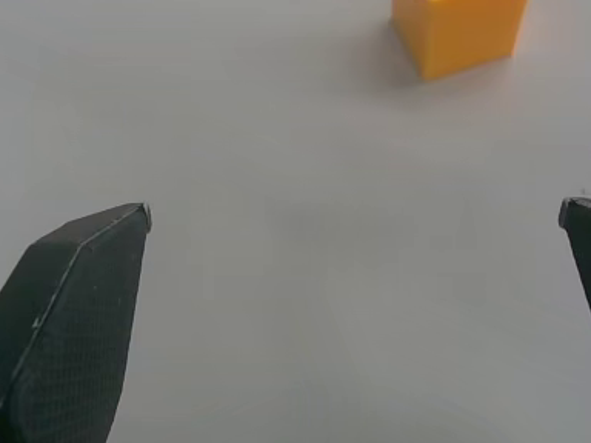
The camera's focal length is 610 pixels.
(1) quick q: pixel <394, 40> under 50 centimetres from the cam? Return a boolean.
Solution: true
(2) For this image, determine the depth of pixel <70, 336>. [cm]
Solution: Around 6.8 centimetres.
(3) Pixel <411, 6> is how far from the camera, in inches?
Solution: Somewhere near 7.0 inches.
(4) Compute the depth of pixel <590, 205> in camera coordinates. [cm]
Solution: The camera is 9.3 centimetres from pixel <590, 205>.
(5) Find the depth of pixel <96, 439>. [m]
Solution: I'd say 0.074 metres.
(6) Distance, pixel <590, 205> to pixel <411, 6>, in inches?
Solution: It's about 4.1 inches.
